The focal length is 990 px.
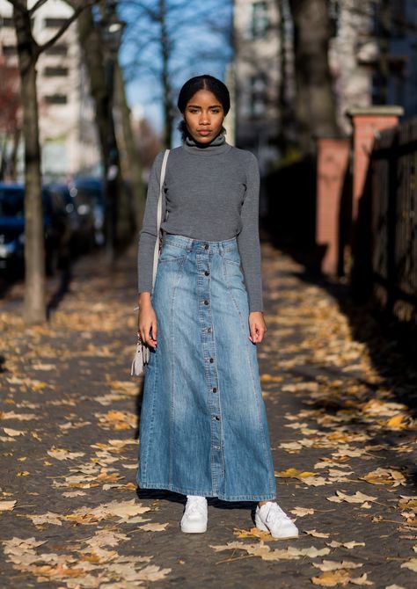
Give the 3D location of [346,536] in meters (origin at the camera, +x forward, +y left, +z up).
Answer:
(4.49, -0.62, -1.10)

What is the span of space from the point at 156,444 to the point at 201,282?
2.57ft

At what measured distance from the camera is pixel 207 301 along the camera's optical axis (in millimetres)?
4516

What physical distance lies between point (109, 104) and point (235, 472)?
20331mm

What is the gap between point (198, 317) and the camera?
14.8 feet

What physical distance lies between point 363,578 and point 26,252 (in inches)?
330

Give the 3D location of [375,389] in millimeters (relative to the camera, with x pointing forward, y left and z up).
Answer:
(8062, -1353, -767)

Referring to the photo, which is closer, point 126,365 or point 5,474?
point 5,474

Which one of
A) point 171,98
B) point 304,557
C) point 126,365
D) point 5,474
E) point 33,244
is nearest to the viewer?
point 304,557

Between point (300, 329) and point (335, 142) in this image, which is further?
point (335, 142)

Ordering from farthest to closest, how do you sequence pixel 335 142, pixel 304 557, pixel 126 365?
pixel 335 142
pixel 126 365
pixel 304 557

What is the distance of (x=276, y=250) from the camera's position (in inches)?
990

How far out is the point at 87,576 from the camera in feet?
13.2

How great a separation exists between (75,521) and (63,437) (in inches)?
73.0

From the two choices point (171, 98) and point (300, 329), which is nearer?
point (300, 329)

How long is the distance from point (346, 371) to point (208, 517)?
14.4 ft

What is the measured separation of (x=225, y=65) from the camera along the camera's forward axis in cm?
4491

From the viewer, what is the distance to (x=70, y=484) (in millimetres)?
5422

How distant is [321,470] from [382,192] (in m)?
6.03

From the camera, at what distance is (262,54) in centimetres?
6431

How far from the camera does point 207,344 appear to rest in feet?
14.8

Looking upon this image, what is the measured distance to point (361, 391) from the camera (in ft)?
26.3

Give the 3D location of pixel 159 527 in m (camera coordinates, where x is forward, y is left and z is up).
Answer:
(4.64, 0.23, -1.09)
